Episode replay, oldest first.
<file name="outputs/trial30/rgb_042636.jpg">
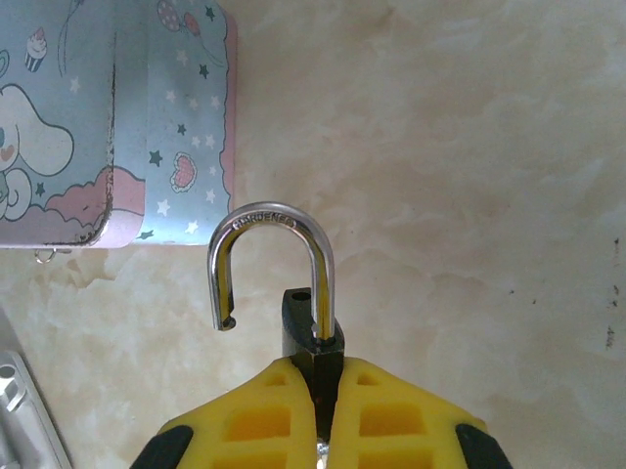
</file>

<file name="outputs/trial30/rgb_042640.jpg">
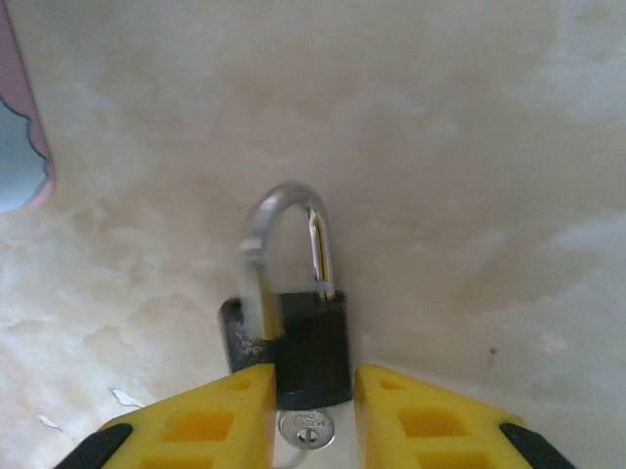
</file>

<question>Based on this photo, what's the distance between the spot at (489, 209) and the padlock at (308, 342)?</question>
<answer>5.1 centimetres.</answer>
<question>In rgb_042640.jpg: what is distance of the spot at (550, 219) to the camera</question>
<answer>7.8 centimetres.</answer>
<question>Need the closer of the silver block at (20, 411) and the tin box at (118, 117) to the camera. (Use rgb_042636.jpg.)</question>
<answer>The tin box.</answer>
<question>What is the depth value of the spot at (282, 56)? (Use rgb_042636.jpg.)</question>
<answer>19.0 centimetres.</answer>
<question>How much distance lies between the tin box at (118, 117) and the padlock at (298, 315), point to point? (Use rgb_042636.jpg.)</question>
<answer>9.6 centimetres.</answer>
